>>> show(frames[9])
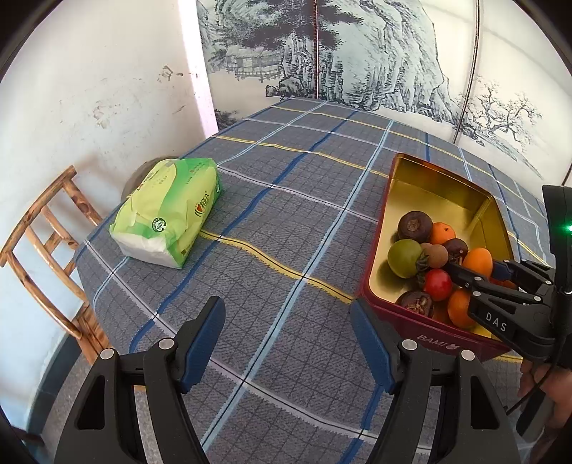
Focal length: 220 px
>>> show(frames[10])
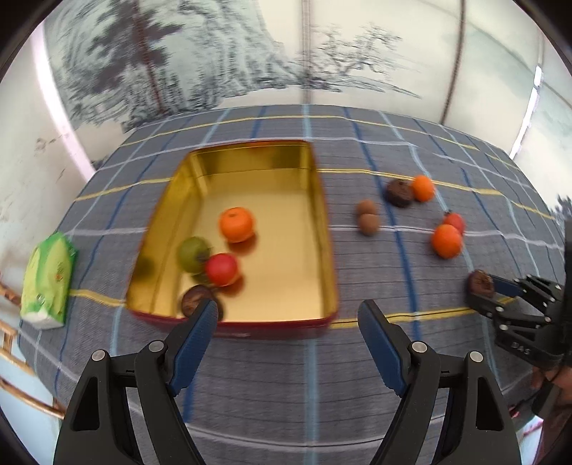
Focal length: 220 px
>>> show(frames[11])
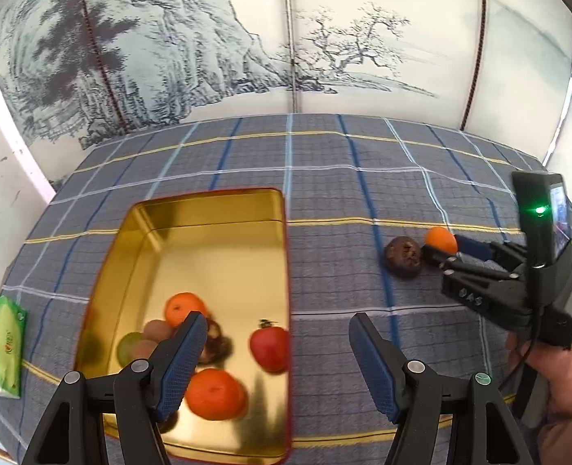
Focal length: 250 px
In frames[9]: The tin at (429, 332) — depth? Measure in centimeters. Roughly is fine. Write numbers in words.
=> thirteen centimetres
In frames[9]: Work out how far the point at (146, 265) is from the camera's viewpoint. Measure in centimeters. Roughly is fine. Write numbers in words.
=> twenty-one centimetres
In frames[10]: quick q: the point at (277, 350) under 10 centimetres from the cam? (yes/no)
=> no
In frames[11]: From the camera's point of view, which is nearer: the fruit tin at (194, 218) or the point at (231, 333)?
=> the point at (231, 333)
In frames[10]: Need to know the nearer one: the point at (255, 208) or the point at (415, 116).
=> the point at (255, 208)
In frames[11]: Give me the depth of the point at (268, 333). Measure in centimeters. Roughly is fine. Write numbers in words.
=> seventeen centimetres
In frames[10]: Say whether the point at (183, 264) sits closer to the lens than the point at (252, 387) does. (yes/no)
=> no
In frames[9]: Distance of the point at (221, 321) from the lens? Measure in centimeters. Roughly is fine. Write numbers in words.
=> ten centimetres
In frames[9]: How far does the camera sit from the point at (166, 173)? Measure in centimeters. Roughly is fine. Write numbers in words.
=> twenty-one centimetres
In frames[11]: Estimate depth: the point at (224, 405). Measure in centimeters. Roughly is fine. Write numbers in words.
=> fourteen centimetres
